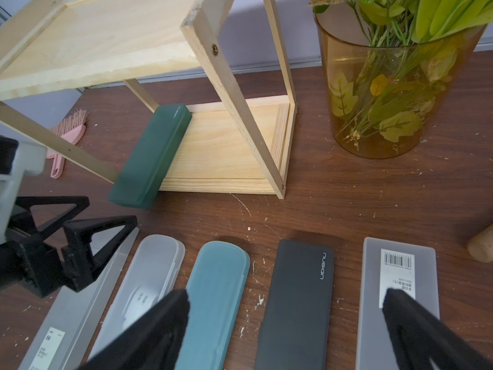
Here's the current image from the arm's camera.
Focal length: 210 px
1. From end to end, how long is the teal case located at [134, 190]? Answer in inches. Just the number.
8.3
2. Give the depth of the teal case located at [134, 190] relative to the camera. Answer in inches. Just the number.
14.1
